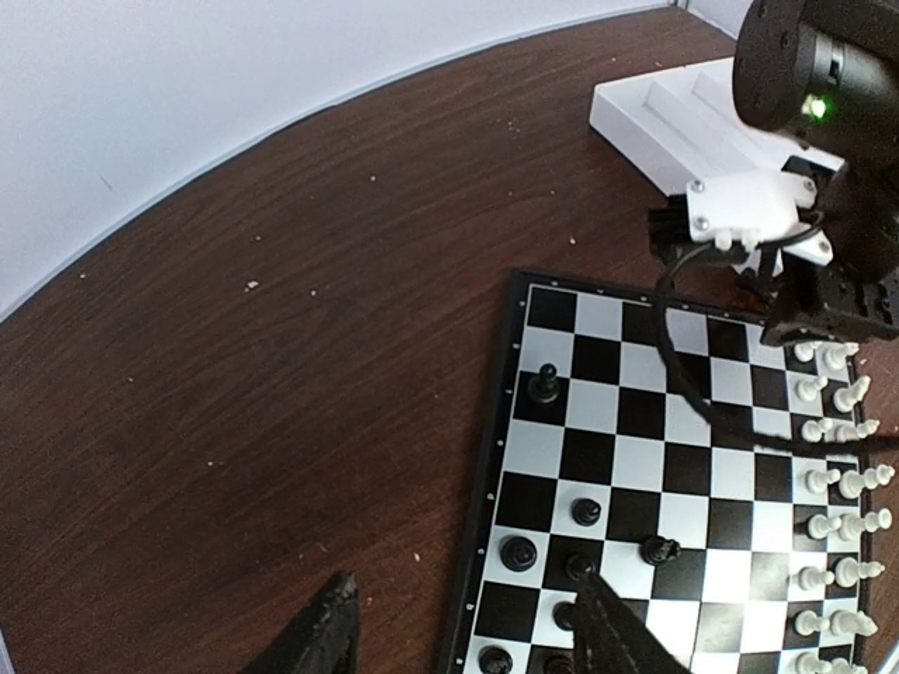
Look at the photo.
> tcp to the black pawn located at x=544, y=385 along the approach axis, how far
Answer in a sentence.
The black pawn located at x=544, y=385 lies ahead of the gripper tips, along the gripper axis, by 173 millimeters.
> Is the board located at x=622, y=443 positioned to the left or right of the gripper in this frame? Answer in a sentence.
For alignment with the board located at x=622, y=443, the direction of travel is right.
> Relative to the hand, does the black pawn located at x=544, y=385 fall on the left or right? Answer in a sentence.
Relative to my fingers, the black pawn located at x=544, y=385 is on my right.
> How far must you still advance to be level with the board located at x=622, y=443? Answer in a sentence.
In the gripper's forward direction, the gap from the tips to the board located at x=622, y=443 measures 158 millimeters.
